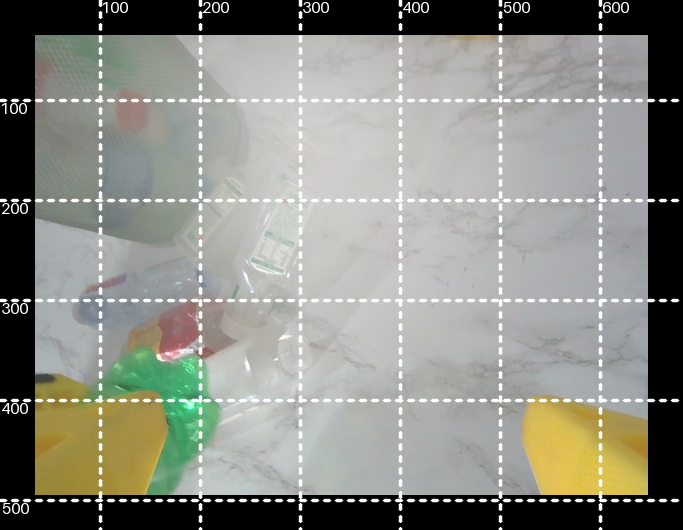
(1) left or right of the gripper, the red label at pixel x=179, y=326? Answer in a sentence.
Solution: With the gripper as reference, the red label at pixel x=179, y=326 sits to the left.
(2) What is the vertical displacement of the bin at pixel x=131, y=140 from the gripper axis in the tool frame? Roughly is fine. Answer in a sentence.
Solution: In the gripper's own frame, the bin at pixel x=131, y=140's up/down displacement from the approach line is 39 mm up.
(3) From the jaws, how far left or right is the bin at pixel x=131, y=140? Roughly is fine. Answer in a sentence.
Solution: Relative to the jaws, the side-to-side position of the bin at pixel x=131, y=140 is 172 mm to the left.
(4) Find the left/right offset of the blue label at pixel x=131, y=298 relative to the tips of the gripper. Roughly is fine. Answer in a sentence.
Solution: With respect to the gripper tips, the lateral displacement of the blue label at pixel x=131, y=298 is 222 mm to the left.
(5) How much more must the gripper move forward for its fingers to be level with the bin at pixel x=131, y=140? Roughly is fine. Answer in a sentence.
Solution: Along the gripper's pointing direction, the bin at pixel x=131, y=140 lies ahead of the fingertips by 245 mm.
